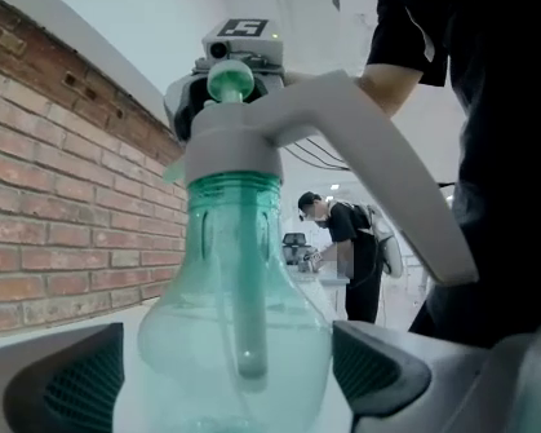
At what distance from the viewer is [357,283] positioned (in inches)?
62.36

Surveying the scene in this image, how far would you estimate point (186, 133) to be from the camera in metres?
0.144

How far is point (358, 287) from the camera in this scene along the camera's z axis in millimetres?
1583

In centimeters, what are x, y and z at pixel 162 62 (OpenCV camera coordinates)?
(-34.0, -53.4, 50.6)

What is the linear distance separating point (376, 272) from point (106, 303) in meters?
1.839

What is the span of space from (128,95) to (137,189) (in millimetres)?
341

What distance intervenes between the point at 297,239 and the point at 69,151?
255.8 centimetres

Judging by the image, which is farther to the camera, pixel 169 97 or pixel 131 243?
pixel 131 243

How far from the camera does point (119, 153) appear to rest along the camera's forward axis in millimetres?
489

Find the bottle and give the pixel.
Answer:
[231,287]

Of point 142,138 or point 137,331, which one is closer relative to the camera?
point 137,331

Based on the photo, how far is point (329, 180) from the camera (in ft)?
12.588

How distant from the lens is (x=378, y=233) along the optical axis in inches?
63.82

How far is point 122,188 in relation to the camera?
496 mm

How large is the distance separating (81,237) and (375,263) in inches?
73.80

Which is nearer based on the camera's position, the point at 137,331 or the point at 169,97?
the point at 169,97

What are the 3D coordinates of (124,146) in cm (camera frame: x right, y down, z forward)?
(-46.4, -24.0, 51.2)

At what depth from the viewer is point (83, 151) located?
1.186 feet
